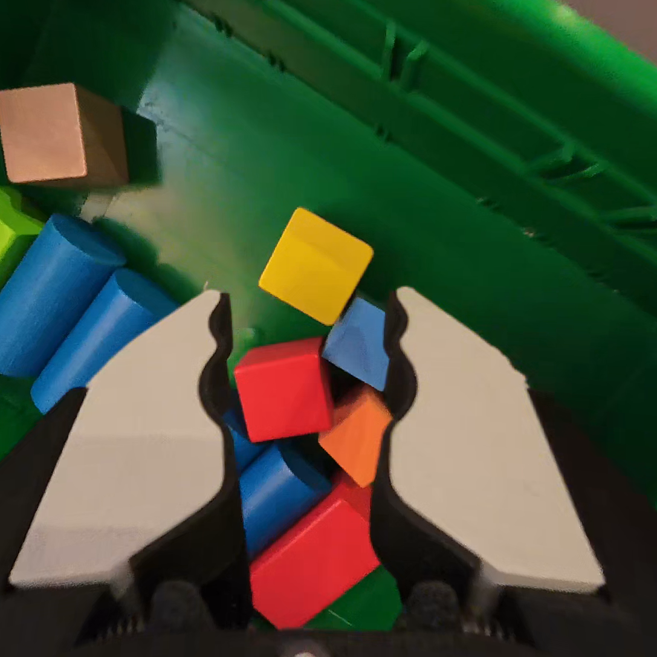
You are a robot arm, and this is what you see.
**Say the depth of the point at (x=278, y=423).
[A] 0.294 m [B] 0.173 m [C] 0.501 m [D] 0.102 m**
[B]

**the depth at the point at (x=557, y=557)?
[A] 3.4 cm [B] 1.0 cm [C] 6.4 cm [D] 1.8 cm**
[C]

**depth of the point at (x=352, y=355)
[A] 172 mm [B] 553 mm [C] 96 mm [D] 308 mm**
[A]

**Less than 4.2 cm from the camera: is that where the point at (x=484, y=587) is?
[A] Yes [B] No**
[B]

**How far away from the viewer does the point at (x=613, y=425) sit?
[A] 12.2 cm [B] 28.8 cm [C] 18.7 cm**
[C]

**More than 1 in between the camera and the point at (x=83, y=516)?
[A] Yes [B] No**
[A]

